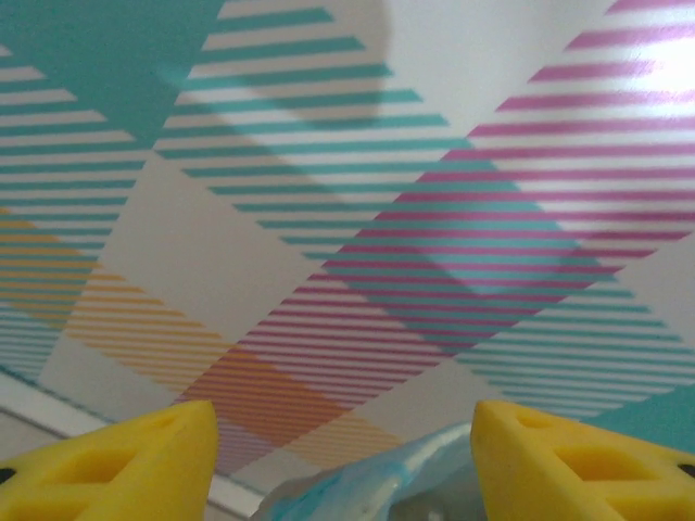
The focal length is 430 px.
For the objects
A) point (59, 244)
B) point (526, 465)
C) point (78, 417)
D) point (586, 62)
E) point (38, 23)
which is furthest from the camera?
point (78, 417)

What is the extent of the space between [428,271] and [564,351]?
0.082m

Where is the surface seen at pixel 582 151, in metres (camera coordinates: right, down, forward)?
(0.082, -0.037, 0.143)

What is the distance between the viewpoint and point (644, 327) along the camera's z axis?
0.617 feet

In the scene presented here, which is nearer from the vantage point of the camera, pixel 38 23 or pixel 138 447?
pixel 138 447

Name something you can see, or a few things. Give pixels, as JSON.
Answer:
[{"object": "teal bag", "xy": [359, 488]}]

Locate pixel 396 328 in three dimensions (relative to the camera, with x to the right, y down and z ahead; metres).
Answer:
(0.028, 0.034, 0.217)

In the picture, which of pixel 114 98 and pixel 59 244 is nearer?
pixel 114 98

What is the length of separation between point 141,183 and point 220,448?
0.250 metres

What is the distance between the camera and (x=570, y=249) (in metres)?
0.169

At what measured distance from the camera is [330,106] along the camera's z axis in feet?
0.487

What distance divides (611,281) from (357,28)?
0.463 ft

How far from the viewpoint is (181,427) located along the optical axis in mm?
76

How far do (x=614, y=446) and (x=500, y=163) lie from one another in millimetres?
105

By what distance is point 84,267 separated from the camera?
23.0 cm

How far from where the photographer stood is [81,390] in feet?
1.062

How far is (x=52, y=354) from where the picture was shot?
29.7 centimetres

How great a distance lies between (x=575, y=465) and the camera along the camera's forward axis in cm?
7.0
